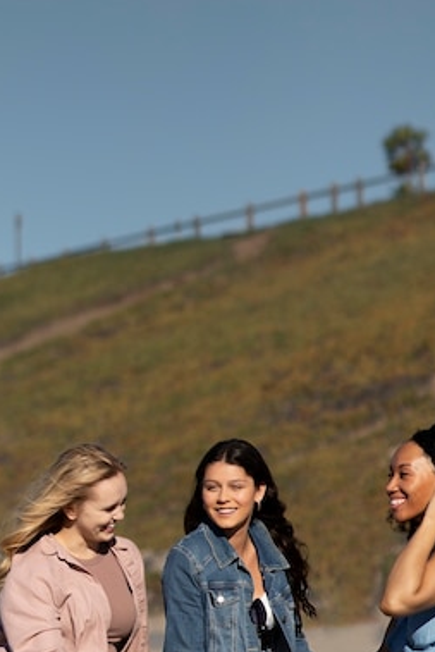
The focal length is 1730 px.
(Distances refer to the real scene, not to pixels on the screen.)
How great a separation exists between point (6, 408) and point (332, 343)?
427 inches

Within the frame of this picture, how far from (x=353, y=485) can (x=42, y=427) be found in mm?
16108

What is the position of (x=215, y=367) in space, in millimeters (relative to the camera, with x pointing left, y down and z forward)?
(45, 1083, 45403)

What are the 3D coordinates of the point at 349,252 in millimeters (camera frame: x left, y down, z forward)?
(-4203, -2345, 55030)

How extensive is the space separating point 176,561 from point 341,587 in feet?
54.4

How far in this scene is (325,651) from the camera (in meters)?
16.9

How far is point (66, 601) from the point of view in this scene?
7.10 m

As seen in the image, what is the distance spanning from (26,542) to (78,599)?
1.22ft

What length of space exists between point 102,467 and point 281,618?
1.06m

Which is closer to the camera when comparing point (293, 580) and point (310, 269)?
point (293, 580)

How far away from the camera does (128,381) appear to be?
156 ft

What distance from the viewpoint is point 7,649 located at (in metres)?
7.19

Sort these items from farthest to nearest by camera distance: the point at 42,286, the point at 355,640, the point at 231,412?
the point at 42,286, the point at 231,412, the point at 355,640

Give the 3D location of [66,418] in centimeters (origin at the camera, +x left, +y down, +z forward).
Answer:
(392, 241, 4483)

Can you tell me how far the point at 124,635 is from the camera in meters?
7.36

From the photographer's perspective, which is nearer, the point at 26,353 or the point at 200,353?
the point at 200,353

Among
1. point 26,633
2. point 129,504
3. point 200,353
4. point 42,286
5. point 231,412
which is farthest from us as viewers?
point 42,286

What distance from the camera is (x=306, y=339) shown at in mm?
44685

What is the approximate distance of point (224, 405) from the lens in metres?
41.0

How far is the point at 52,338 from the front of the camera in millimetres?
57850

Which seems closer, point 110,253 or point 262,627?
point 262,627

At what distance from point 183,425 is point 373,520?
13068 millimetres

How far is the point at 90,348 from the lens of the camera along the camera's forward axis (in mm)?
54035
